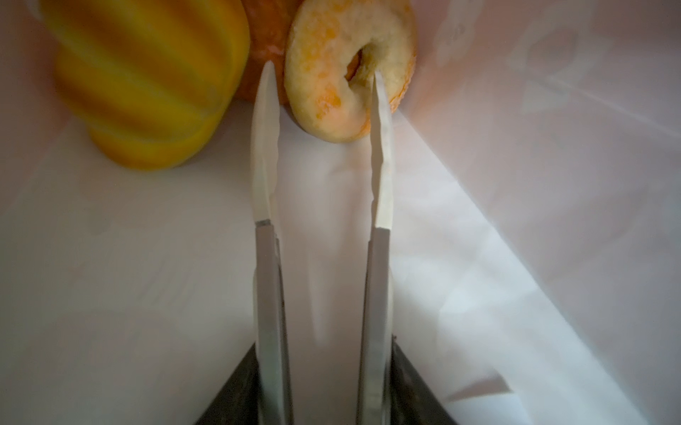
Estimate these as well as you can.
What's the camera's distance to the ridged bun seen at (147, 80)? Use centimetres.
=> ~9.3 centimetres
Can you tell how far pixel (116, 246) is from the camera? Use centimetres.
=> ~12.1 centimetres
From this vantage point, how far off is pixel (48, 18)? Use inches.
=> ~3.0 inches
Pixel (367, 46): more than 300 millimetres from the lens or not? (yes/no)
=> no
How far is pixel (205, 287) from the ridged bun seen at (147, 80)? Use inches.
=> ~3.6 inches
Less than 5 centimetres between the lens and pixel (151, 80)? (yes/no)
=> no
